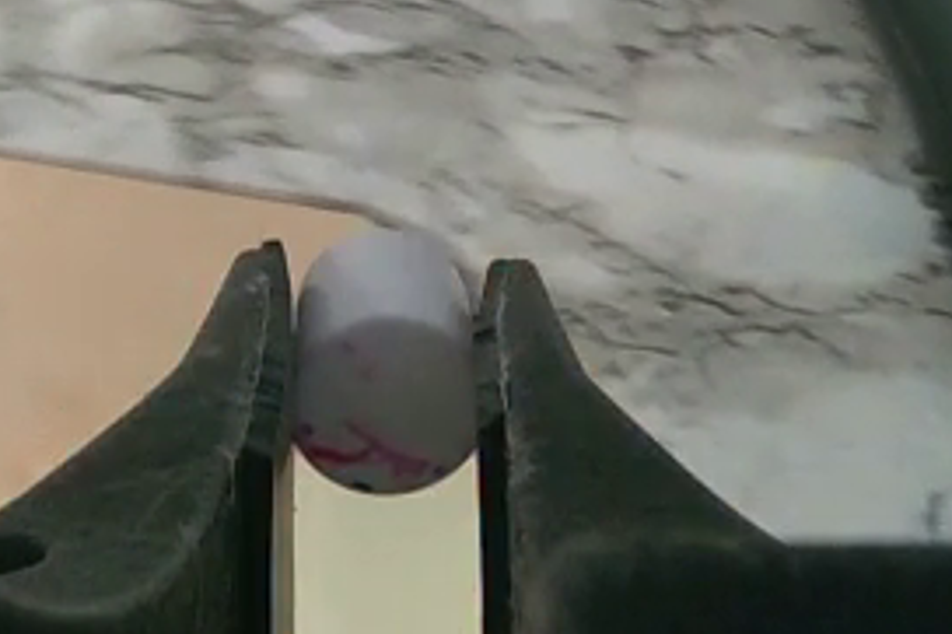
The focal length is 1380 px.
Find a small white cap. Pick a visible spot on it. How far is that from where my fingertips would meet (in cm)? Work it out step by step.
Where the fingertips would meet: pixel (415, 295), depth ≈ 14.9 cm
Small white cap: pixel (383, 359), depth ≈ 13.1 cm
Ahead = object depth − fingertip depth = 13.1 − 14.9 = -1.8 cm
Right of the fingertips ≈ -0.2 cm
Down from the fingertips ≈ 0.4 cm
Straight-line distance = √(ahead² + right² + down²) = √((-1.8)² + (-0.2)² + 0.4²) = 1.9 cm
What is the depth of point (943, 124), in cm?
18.0
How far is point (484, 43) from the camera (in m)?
0.246
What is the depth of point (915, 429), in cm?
23.4
